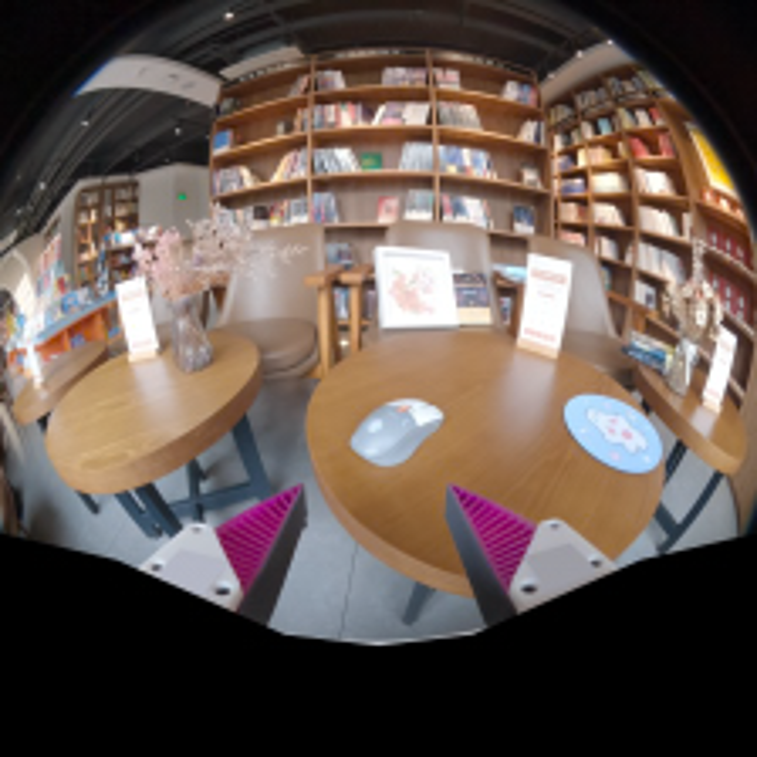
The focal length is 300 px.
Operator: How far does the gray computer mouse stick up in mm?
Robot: about 42 millimetres
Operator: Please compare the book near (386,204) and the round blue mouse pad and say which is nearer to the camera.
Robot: the round blue mouse pad
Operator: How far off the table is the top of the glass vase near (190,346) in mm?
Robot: about 144 millimetres
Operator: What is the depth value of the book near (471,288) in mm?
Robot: about 1066 millimetres
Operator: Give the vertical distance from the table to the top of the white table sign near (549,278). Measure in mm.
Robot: about 202 millimetres
